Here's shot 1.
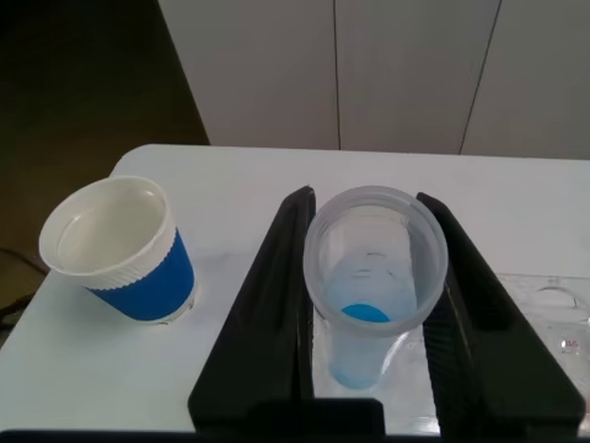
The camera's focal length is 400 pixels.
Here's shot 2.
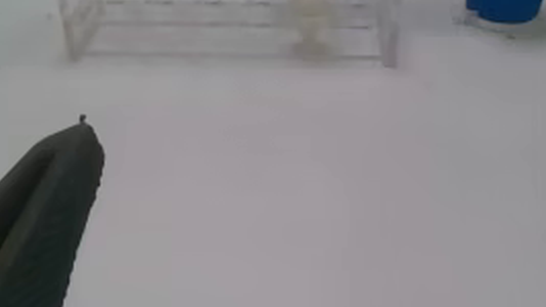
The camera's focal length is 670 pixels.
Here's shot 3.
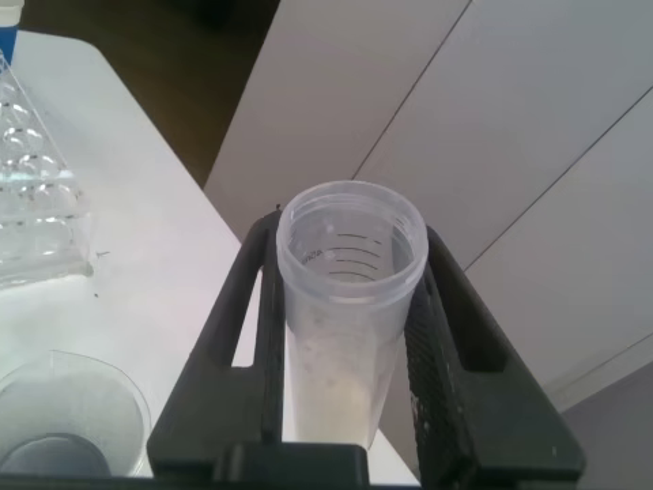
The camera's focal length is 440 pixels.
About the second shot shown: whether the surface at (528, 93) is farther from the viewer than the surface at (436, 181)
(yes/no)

Yes

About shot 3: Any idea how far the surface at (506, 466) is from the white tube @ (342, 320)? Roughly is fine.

roughly 0.05 m

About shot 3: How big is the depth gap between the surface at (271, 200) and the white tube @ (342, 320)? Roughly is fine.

by 1.30 m

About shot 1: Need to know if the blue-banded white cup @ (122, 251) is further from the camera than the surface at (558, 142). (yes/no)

No

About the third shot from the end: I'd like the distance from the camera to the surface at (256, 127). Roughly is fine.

I'd estimate 1.20 m.

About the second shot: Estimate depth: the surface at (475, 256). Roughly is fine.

It's 0.33 m away.

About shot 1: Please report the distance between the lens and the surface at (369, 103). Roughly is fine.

Roughly 1.18 m from the viewpoint.

